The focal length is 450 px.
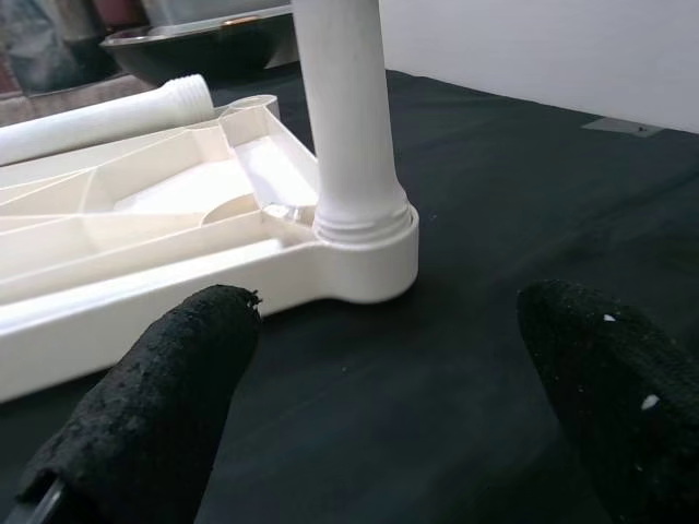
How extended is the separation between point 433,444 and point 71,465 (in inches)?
5.14

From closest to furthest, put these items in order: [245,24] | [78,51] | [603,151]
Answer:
1. [603,151]
2. [245,24]
3. [78,51]

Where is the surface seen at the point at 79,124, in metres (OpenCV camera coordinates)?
(-0.255, -0.126, 0.408)

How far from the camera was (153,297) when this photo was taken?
0.18 meters

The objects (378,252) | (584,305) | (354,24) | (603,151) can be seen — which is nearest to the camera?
(584,305)

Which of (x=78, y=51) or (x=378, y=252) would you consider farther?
(x=78, y=51)

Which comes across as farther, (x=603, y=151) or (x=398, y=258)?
(x=603, y=151)

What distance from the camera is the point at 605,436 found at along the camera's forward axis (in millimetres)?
70

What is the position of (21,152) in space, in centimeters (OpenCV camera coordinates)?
(-29.8, -9.7, 39.3)

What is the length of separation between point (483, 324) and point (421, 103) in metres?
0.40

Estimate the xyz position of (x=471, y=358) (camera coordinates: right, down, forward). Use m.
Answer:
(0.050, 0.042, 0.192)

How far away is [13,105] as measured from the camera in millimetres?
916

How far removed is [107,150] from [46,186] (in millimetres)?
72

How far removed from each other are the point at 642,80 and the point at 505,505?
0.40 metres

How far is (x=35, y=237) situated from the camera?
0.774 ft

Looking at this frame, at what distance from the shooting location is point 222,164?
389 millimetres

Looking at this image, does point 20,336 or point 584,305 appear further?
point 20,336

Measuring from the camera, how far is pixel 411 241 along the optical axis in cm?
21.1

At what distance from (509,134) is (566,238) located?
0.19 meters

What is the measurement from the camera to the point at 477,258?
0.834 ft

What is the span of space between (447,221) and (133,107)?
12.71 inches

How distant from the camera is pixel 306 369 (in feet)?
0.65

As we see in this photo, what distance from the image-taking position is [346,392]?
185 mm
